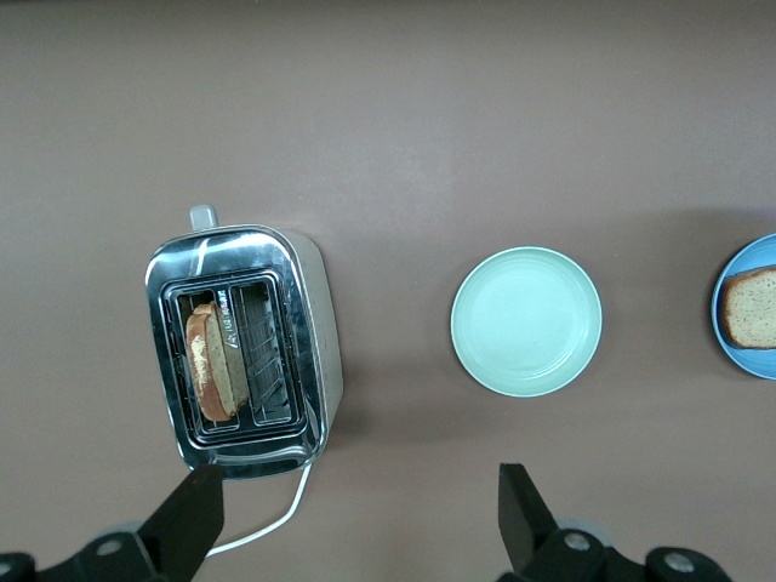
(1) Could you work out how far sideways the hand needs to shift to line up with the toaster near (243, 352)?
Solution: 14 centimeters left
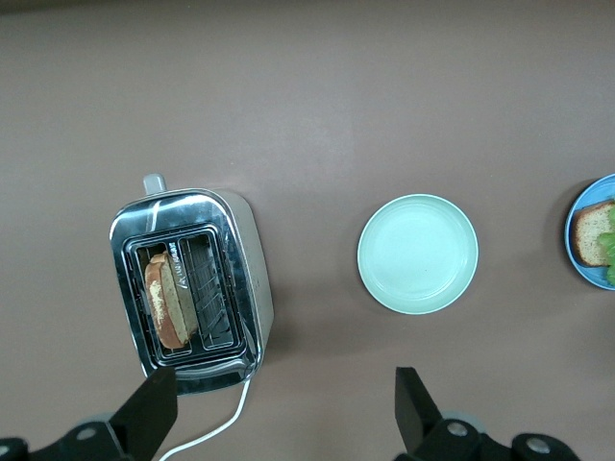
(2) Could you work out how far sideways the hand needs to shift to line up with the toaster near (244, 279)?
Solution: 7 centimeters left
